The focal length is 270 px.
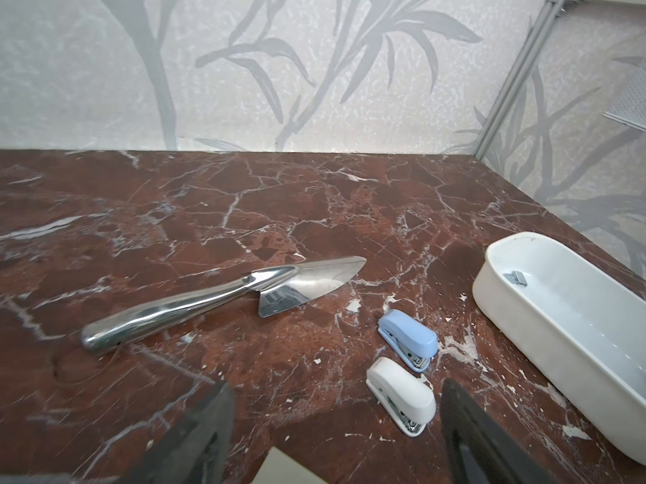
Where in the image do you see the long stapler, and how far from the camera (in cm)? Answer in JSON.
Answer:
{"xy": [281, 469], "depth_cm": 18.1}

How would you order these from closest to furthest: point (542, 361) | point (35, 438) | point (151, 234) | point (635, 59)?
point (35, 438) → point (542, 361) → point (151, 234) → point (635, 59)

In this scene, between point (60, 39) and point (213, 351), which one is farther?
point (60, 39)

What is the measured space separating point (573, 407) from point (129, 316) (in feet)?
1.44

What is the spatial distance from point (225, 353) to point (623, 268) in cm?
68.7

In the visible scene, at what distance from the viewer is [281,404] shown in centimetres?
23.6

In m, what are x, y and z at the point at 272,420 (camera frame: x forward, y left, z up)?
(0.226, 0.040, -0.137)

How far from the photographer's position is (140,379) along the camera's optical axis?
233 millimetres

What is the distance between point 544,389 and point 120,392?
404mm

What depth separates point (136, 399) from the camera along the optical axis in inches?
8.77

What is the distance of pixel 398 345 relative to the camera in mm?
286

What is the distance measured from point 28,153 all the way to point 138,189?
0.18m

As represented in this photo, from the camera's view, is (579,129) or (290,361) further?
(579,129)

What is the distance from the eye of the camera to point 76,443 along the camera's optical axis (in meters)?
0.20

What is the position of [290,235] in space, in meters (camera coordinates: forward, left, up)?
(0.389, 0.044, 0.008)

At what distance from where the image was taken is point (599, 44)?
21.34 inches

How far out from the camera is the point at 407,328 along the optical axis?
27.0 centimetres

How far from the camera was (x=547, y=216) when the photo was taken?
1.878 ft
